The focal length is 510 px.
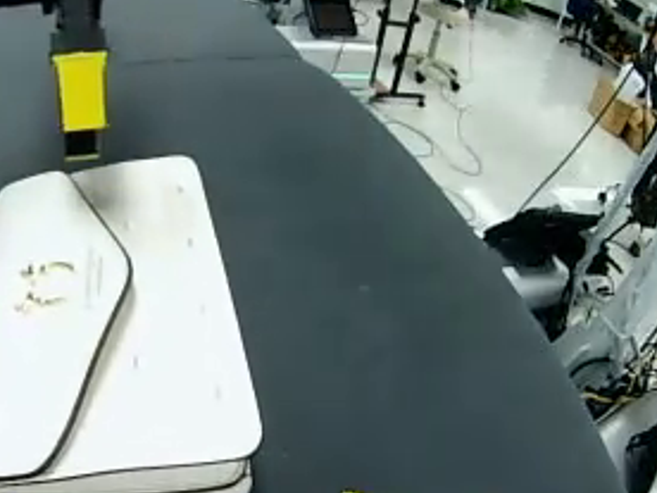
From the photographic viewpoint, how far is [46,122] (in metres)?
0.43

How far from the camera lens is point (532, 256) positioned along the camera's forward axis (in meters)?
1.19

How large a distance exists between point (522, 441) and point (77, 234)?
0.975 ft

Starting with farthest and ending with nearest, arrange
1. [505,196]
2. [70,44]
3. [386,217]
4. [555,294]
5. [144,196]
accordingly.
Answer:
[505,196]
[555,294]
[386,217]
[144,196]
[70,44]

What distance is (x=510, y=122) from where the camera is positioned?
2.84 meters

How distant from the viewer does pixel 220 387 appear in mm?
205

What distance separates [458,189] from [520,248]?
37.85 inches

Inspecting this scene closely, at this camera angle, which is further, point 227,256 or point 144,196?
point 227,256

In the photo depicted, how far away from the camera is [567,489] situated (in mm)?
275

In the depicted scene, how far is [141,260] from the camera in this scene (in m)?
0.25

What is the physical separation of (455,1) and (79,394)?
9.423ft

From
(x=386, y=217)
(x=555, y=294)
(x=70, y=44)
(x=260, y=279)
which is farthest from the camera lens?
(x=555, y=294)

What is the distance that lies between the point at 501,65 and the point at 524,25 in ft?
8.12

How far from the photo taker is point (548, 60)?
445.6 centimetres

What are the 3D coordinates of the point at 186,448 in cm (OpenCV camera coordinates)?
(-5.3, 7.9, 18.1)

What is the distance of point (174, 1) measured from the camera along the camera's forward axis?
2.593 ft

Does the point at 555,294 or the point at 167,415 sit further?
the point at 555,294

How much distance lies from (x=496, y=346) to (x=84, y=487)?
0.28 metres

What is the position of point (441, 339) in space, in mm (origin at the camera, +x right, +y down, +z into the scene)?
(79, 59, 334)

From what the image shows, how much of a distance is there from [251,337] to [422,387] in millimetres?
111

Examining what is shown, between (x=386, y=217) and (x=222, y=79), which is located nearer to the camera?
(x=386, y=217)

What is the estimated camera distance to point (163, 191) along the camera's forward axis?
0.29 m

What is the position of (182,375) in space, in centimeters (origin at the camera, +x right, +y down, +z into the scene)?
(-6.2, 5.5, 20.5)
